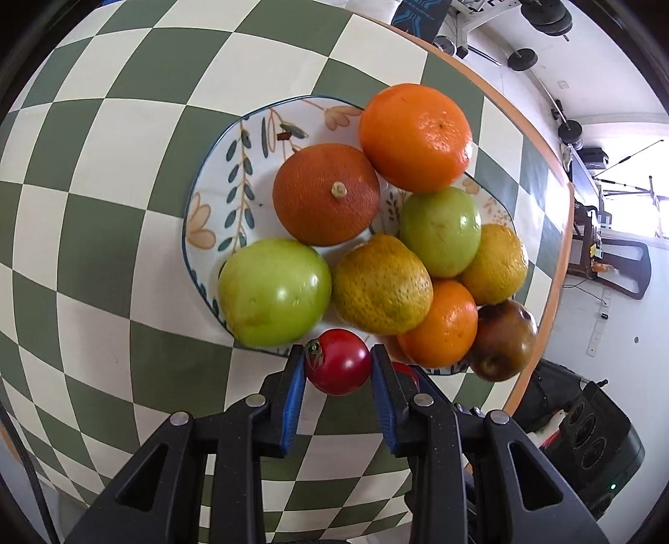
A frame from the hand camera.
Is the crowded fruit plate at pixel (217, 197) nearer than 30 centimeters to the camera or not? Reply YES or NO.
YES.
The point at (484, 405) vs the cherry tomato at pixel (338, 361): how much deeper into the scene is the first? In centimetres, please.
About 17.4 centimeters.
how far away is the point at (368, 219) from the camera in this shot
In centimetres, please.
About 12.1 centimeters.
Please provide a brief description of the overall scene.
A plate with a leafy floral design, filled with assorted fruit, rests on a table covered by a green and white checked cloth. A black gripper is positioned around a small red tomato at the edge of the plate. Gym equipment, including a barbell, is visible in the background.
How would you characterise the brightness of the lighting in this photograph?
Bright and well lit
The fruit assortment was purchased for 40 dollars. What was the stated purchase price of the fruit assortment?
40 dollars
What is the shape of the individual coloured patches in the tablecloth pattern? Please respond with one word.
Square
